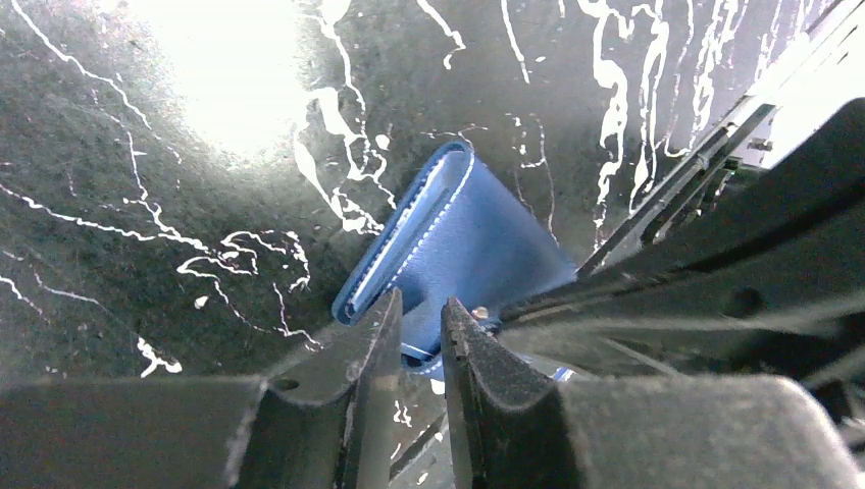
I need the distance from the fingertips to the blue card holder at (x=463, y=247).
2.9 cm.
